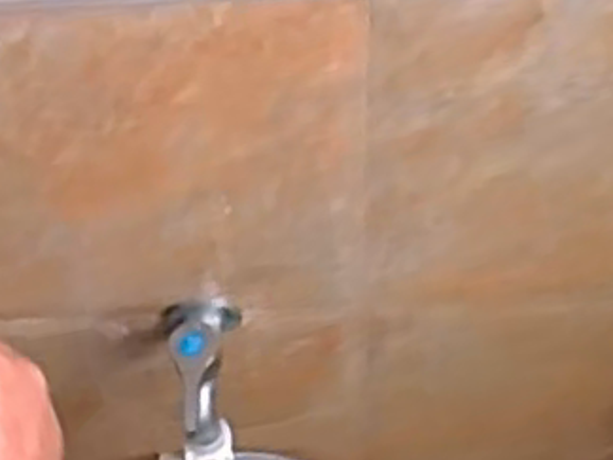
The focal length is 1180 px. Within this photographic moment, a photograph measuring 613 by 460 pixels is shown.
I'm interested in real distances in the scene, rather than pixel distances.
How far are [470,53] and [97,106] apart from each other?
0.568 ft

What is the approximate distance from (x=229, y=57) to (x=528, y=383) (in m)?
0.44

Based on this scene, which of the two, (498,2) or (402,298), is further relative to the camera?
(402,298)

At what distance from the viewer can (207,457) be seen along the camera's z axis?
0.74 meters

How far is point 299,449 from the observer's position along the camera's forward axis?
38.17 inches

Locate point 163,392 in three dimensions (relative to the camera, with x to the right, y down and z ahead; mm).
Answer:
(-105, 119, 865)

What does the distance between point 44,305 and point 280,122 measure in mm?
242

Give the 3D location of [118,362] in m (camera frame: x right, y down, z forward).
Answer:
(-0.131, 0.092, 0.817)

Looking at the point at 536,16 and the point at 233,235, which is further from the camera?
the point at 233,235

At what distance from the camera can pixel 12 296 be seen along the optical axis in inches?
27.93

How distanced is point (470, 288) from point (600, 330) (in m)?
0.12

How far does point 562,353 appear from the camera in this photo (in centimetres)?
81.0

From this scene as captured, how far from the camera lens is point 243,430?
3.052ft

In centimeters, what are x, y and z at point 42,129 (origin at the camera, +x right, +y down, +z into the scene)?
(-12.7, -4.8, 56.6)

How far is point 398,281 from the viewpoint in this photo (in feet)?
2.33

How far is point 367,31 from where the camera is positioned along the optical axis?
506 millimetres

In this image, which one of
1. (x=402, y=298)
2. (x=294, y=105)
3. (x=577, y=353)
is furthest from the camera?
(x=577, y=353)

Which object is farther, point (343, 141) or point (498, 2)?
point (343, 141)

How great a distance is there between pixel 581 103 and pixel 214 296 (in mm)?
274

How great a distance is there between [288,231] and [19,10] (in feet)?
0.73

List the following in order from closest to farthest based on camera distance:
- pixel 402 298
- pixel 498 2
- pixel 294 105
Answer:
1. pixel 498 2
2. pixel 294 105
3. pixel 402 298

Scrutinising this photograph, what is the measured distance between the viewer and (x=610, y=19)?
0.50 metres

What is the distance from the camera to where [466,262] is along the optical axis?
689mm
